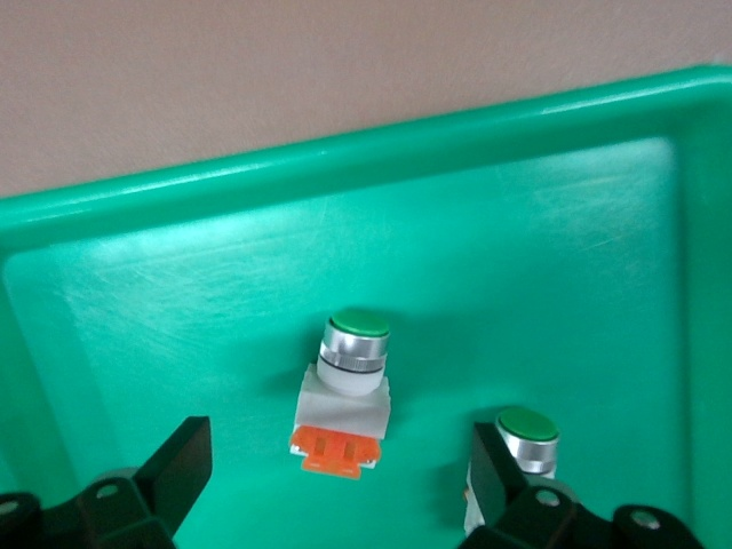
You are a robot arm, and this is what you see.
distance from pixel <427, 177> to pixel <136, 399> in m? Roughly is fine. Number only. 0.17
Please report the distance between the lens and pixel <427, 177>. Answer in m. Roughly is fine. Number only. 0.18
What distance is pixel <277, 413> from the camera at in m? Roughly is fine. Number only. 0.21
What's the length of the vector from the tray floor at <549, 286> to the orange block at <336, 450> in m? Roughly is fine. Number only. 0.11
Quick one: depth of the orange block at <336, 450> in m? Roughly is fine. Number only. 0.18
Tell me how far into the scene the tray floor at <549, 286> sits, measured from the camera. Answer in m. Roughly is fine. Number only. 0.19
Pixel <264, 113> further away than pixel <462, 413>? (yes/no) no
